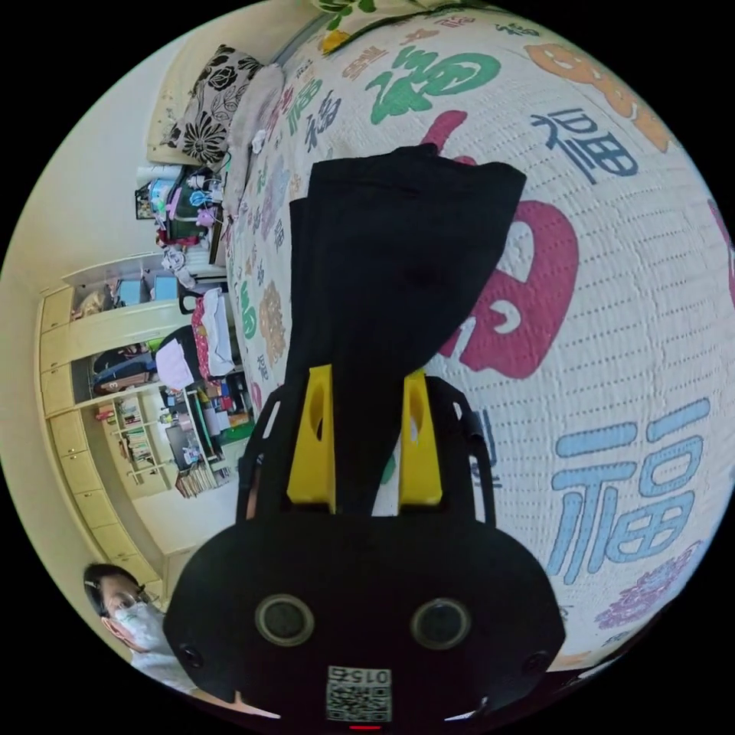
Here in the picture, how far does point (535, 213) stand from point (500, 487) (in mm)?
153

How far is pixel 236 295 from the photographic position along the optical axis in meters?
0.548

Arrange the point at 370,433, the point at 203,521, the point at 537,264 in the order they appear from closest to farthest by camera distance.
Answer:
the point at 537,264, the point at 370,433, the point at 203,521

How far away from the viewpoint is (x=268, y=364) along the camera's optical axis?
404 mm

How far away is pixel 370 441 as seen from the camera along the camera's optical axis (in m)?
0.163

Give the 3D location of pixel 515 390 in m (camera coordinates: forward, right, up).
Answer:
(0.096, 0.075, -0.009)

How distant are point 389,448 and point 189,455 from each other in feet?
7.305

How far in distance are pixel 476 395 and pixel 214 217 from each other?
4.082 feet

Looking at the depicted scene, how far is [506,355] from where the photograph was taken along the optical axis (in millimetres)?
96

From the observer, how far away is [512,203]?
0.072 meters

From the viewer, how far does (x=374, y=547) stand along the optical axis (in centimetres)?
4.2

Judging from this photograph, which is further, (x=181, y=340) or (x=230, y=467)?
(x=230, y=467)

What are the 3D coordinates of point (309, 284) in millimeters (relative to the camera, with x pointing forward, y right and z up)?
(184, -55, 80)

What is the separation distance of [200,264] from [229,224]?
2.303 ft

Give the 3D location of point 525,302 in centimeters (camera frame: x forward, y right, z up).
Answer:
(8.4, 7.5, 3.3)

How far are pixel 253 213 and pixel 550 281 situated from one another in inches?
22.67

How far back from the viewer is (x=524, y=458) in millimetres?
96

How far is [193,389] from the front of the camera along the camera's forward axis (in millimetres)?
1498

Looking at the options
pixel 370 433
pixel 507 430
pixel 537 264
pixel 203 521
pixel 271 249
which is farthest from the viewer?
pixel 203 521

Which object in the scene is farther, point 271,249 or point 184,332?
point 184,332

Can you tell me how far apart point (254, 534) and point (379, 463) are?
0.137 m

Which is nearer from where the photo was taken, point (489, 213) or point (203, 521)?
point (489, 213)

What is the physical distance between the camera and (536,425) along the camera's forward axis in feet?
0.293
